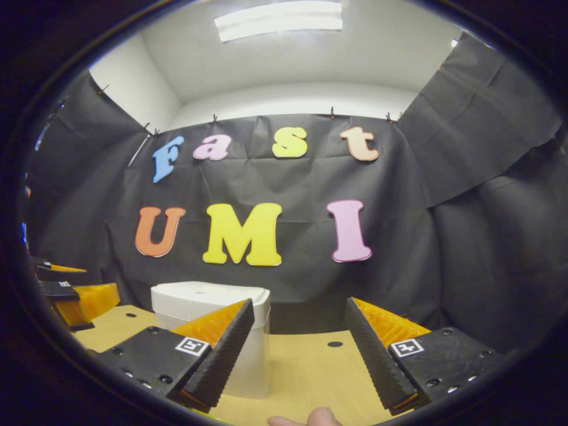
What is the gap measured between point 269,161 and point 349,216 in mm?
498

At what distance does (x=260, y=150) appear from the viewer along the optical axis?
3.110ft

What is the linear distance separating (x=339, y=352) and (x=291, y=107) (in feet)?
7.01

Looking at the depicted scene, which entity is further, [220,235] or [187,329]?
[220,235]

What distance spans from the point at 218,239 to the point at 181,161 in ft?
1.99

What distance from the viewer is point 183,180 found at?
0.90 metres

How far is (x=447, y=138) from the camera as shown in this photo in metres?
0.48

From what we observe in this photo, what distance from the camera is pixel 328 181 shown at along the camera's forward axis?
0.84m

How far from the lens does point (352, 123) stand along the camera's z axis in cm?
95.2

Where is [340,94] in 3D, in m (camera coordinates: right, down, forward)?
(0.605, -1.582, 1.709)

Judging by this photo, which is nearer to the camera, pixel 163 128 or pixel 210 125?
pixel 210 125

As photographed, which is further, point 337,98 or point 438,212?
point 337,98

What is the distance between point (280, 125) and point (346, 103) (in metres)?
1.18

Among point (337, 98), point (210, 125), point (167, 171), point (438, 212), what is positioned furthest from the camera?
point (337, 98)

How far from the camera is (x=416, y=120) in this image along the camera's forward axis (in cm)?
67.1

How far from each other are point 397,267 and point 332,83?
249.1 cm

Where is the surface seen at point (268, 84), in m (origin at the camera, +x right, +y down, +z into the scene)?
(-0.258, -1.911, 1.915)

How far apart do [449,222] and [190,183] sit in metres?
1.22

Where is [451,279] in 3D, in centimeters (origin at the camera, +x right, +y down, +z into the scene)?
(66.1, 30.1, 47.8)

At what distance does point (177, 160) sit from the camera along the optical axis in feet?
3.17

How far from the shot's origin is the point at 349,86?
1.78 metres

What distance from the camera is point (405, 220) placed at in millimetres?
690

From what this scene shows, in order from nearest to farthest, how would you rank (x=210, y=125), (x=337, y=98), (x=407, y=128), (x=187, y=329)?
(x=187, y=329) < (x=407, y=128) < (x=210, y=125) < (x=337, y=98)
